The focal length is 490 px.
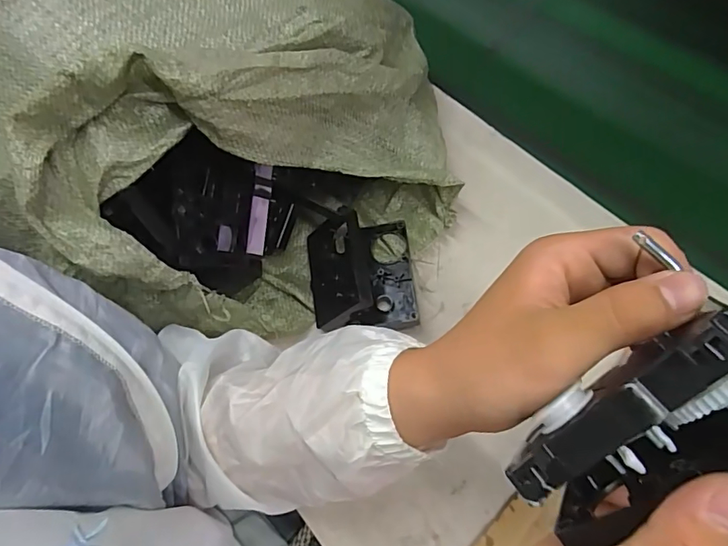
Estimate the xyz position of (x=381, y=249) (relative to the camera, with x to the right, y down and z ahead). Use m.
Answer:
(0.017, -0.023, 0.476)

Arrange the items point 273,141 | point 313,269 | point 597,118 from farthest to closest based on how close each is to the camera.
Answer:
point 597,118 → point 313,269 → point 273,141

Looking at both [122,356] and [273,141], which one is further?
[273,141]

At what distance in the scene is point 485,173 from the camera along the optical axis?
51.1cm

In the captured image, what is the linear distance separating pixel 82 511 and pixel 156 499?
0.046m

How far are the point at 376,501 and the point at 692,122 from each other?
1.693ft

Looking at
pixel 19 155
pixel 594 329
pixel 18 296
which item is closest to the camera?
pixel 594 329

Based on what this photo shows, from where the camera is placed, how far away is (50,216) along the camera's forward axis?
1.102 feet

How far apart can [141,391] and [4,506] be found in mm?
82

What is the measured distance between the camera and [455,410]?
22.4 cm

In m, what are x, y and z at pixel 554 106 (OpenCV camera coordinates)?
(0.233, -0.204, 0.594)

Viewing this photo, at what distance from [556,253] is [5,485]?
24.7cm

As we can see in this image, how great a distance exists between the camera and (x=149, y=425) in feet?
0.881

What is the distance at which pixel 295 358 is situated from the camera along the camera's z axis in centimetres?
31.8

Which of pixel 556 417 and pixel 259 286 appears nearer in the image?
pixel 556 417

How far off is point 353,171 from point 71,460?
11.83 inches

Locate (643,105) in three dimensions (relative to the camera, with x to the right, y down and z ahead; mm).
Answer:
(321, -192, 557)

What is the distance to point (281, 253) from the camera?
1.591ft

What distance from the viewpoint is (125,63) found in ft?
1.018

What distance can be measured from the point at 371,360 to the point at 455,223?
10.16 inches

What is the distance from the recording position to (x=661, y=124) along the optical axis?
54.6 centimetres

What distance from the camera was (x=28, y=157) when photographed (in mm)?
319

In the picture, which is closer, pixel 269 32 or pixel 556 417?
pixel 556 417
